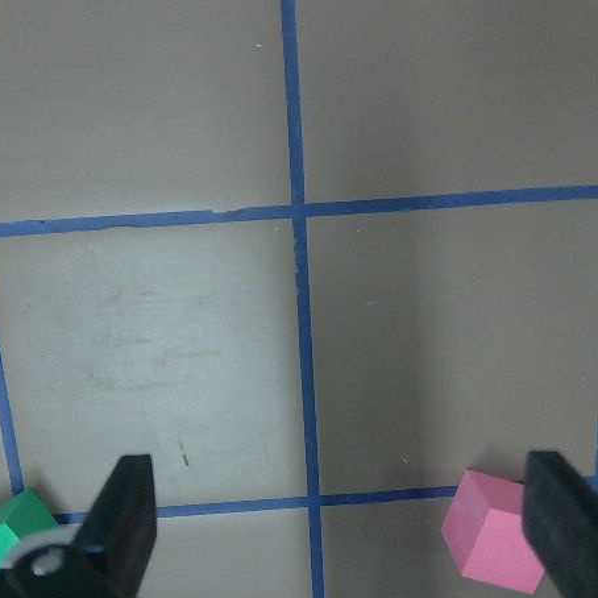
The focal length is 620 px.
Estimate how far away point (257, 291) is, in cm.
47.0
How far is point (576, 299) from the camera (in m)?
0.478
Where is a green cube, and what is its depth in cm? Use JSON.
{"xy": [4, 534], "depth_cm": 45.6}
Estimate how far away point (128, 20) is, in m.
0.424
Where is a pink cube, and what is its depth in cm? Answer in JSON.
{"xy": [494, 528], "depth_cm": 45.4}
